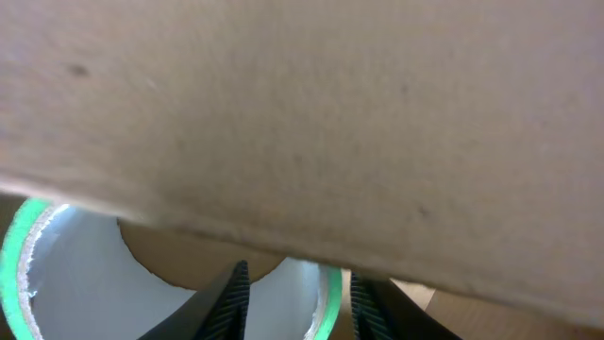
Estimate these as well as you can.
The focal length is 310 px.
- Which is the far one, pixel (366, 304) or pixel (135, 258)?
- It would be pixel (135, 258).
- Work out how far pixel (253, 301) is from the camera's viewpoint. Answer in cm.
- The depth is 14.3 centimeters.
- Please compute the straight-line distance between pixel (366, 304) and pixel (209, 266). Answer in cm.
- The distance is about 9.1 centimeters.
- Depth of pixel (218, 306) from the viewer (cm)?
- The depth is 6.8 centimeters.
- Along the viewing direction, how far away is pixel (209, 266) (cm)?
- Looks like 14.0 centimeters.
